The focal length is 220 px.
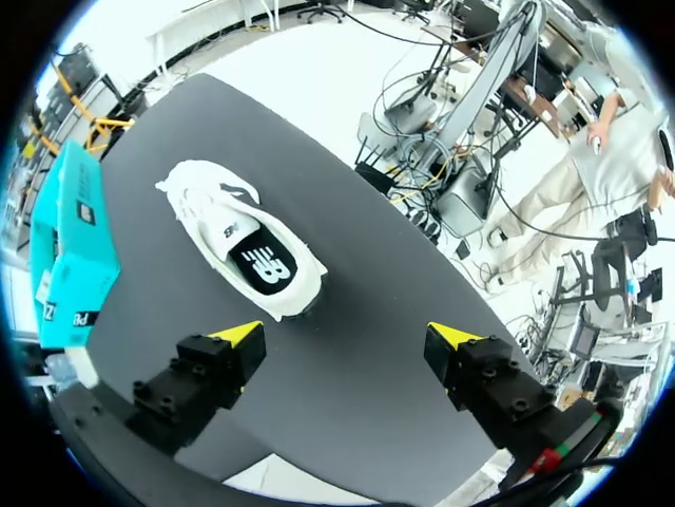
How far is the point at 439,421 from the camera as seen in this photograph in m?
0.25

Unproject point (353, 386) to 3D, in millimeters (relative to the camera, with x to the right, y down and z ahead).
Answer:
(15, 184, 257)

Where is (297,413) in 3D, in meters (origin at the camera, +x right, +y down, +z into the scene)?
(-0.061, 0.227, 0.239)

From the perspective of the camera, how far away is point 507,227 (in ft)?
3.45

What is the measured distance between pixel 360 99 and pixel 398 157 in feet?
2.46

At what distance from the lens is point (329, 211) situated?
12.19 inches

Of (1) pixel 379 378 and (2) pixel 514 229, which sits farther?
(2) pixel 514 229

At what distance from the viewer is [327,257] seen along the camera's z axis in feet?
0.96

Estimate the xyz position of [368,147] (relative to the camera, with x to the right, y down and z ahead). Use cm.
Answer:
(12.7, -49.6, 101.0)

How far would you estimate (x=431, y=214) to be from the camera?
1007 mm

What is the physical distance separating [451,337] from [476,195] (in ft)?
3.25

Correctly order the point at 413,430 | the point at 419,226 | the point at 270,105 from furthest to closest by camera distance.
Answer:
the point at 270,105 → the point at 419,226 → the point at 413,430

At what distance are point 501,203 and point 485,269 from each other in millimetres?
523

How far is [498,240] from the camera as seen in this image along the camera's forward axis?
1119 mm

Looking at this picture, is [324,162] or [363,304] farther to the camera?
[324,162]

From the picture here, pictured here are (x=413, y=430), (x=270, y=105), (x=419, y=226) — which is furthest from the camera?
(x=270, y=105)

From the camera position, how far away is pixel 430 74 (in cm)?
85.7

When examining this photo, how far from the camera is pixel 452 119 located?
2.252 ft

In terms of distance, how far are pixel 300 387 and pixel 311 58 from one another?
2.28 metres

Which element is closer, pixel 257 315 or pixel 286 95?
pixel 257 315

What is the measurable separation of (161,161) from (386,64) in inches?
84.14

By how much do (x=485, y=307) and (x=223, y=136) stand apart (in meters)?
0.54

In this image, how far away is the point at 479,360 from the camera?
61 mm
